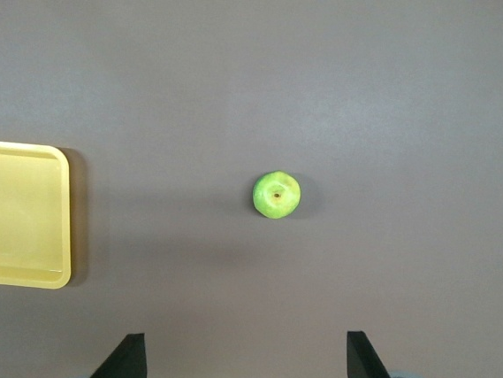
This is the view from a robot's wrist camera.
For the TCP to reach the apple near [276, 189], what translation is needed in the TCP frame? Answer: right by 2.6cm, up by 5.3cm, forward by 39.5cm
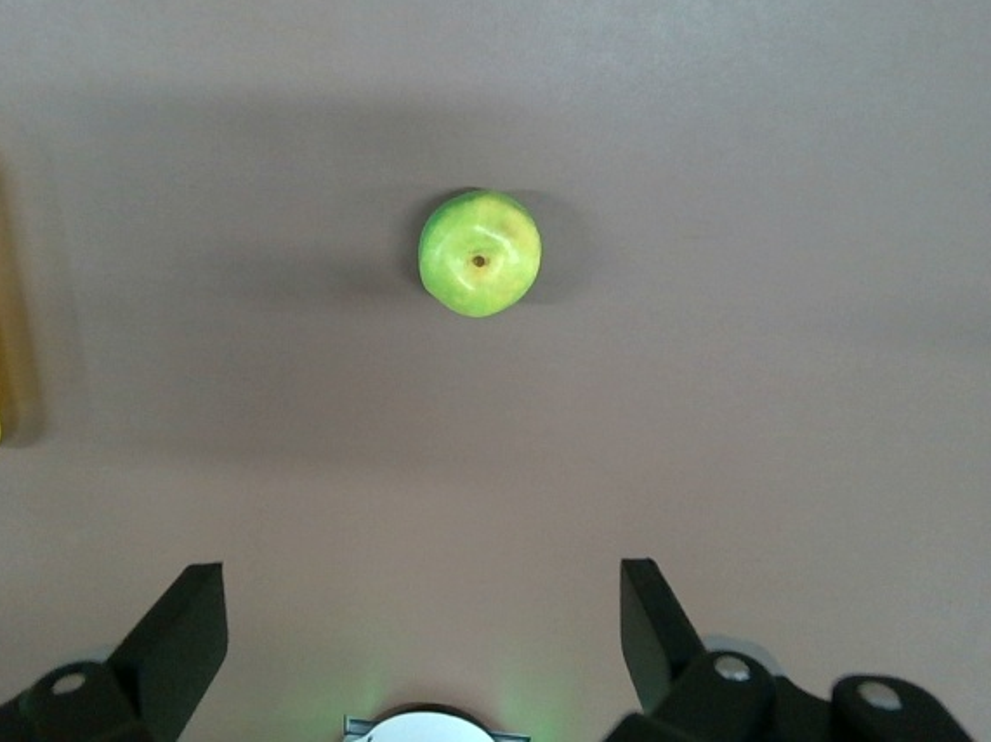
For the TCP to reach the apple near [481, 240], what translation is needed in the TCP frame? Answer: right by 2.2cm, up by 8.5cm, forward by 26.0cm
